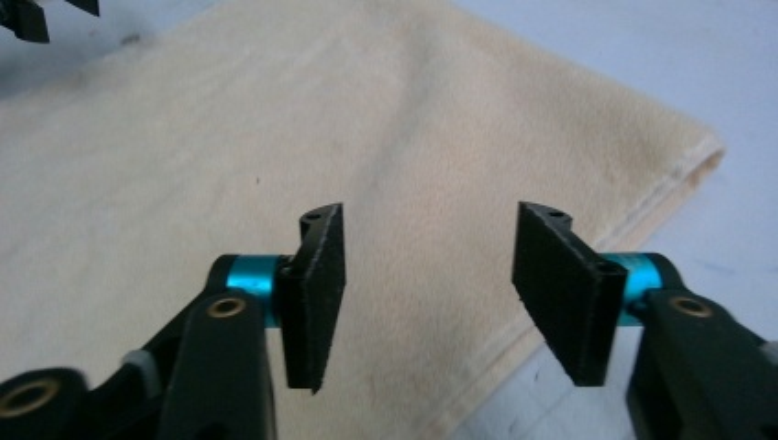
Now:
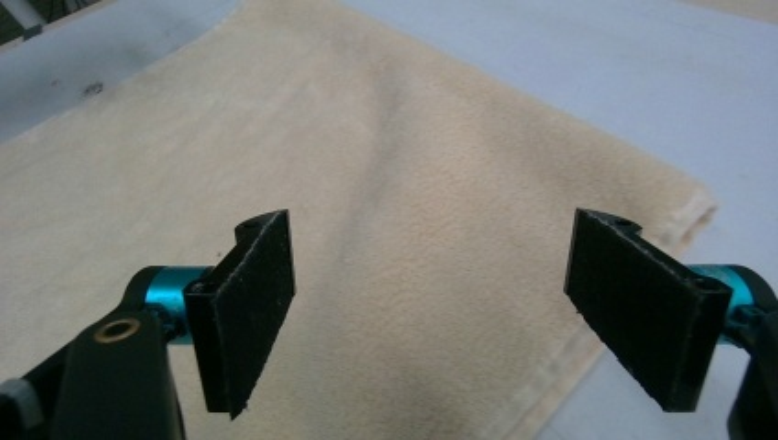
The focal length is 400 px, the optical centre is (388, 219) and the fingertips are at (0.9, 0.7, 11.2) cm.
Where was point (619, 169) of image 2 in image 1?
[636, 115]
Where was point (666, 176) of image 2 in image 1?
[680, 121]
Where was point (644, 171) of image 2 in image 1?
[660, 116]
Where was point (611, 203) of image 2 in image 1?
[627, 145]
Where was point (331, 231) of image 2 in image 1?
[363, 162]
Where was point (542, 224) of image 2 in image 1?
[561, 163]
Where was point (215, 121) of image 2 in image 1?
[252, 69]
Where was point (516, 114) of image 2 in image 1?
[540, 69]
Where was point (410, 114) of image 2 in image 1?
[440, 65]
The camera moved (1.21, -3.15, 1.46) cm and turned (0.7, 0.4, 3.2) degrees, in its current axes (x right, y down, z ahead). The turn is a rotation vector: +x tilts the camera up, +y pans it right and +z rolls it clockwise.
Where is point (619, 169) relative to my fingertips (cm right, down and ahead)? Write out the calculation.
Match in image 1: (636, 115)
Lens distortion: small
With the camera's turn undone = (636, 115) rotated by (-0.7, -0.4, -3.2) degrees = (625, 107)
Parallax in y = 107 - 169 = -62 px
Pixels from centre = 107 - 219 = -112 px
Depth = (focal length * move down - pixels from centre * move ahead) / parallax = (400 * (-3.15) - (-112) * 1.46) / (-62) = (-1260 - (-163.52)) / (-62) = -1096.48 / (-62) = 17.7 cm
Right of the camera = (x - centre x) * depth / focal length = (619 - 388) * 17.7 / 400 = 10.2 cm
Down from the camera = (y - centre y) * depth / focal length = (169 - 219) * 17.7 / 400 = -2.2 cm
From the fingertips = (right, down, depth) - fingertips = (10.2, -2.2, 17.7) - (0.9, 0.7, 11.2) = (9.3, -2.9, 6.5) cm
Between the fingers? no
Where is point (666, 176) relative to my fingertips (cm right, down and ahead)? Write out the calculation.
Match in image 1: (680, 121)
Lens distortion: small
With the camera's turn undone = (680, 121) rotated by (-0.7, -0.4, -3.2) degrees = (669, 111)
Parallax in y = 111 - 176 = -65 px
Pixels from centre = 111 - 219 = -108 px
Depth = (focal length * move down - pixels from centre * move ahead) / parallax = (400 * (-3.15) - (-108) * 1.46) / (-65) = (-1260 - (-157.68)) / (-65) = -1102.32 / (-65) = 17.0 cm
Right of the camera: about 12.0 cm
Down from the camera: about -1.8 cm
From the fingertips = (right, down, depth) - fingertips = (12.0, -1.8, 17.0) - (0.9, 0.7, 11.2) = (11.1, -2.5, 5.8) cm
Between the fingers? no
